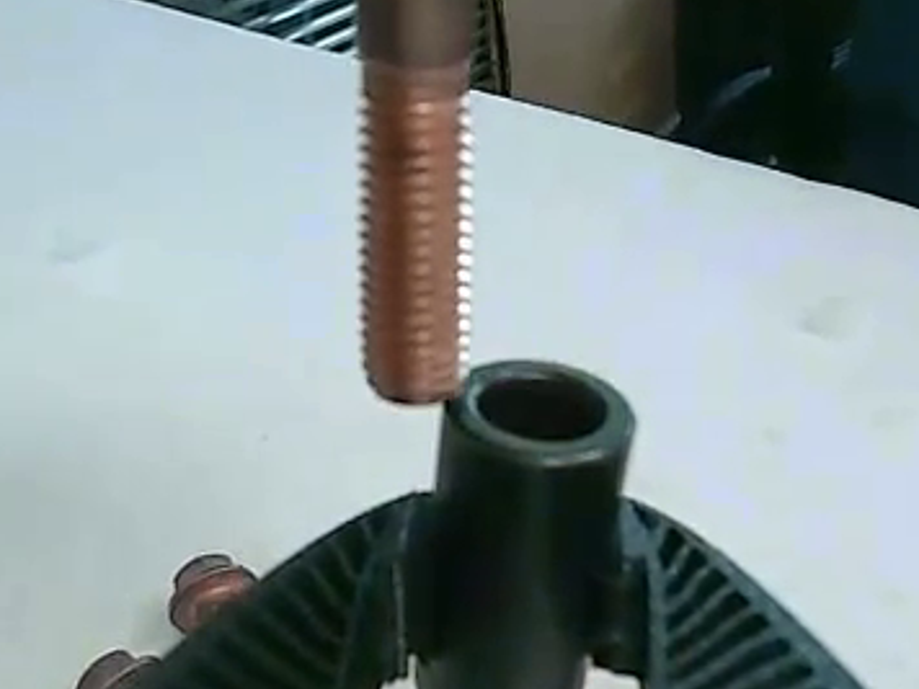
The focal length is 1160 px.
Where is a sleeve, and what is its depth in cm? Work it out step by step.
Position in the image: (527, 452)
Edges: (434, 534), (621, 571)
Apparent size = sqrt((621 - 434)^2 + (571 - 534)^2) = 191 px
Actual size ≈ 2.0 cm
Depth = focal length * actual size / apparent size = 1160 * 2.0 / 191 = 12.1 cm
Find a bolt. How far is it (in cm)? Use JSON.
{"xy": [414, 210], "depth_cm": 9.8}
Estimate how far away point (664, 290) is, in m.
0.381
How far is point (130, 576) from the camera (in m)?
0.272
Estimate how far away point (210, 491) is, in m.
0.296
